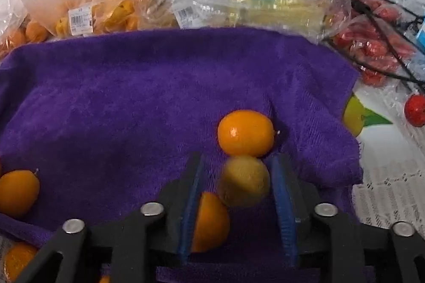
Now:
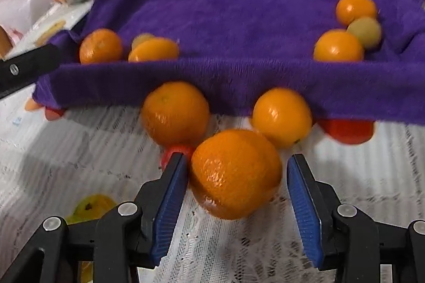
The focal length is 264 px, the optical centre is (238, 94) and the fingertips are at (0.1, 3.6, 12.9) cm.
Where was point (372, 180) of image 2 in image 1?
out of view
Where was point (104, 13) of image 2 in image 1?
out of view
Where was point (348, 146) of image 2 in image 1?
out of view
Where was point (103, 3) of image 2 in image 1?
out of view
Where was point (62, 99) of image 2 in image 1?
out of view
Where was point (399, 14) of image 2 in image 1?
[301, 142]
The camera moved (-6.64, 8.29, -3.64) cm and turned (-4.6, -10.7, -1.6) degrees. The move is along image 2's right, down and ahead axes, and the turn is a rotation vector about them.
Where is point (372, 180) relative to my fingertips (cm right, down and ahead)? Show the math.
Match in image 1: out of view, so can't triangulate
Depth ≈ 12.6 cm
Right of the camera ≈ 7.3 cm
Down from the camera ≈ 4.7 cm
Offset = (right, down, depth) - fingertips = (7.3, 4.7, 12.6) - (0.1, 3.6, 12.9) = (7.2, 1.1, -0.3) cm
Between the fingers? no
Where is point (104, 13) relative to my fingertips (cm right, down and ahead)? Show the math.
Match in image 1: out of view, so can't triangulate
Depth ≈ 26.5 cm
Right of the camera ≈ -15.4 cm
Down from the camera ≈ -9.2 cm
Offset = (right, down, depth) - fingertips = (-15.4, -9.2, 26.5) - (0.1, 3.6, 12.9) = (-15.5, -12.8, 13.6) cm
Between the fingers? no
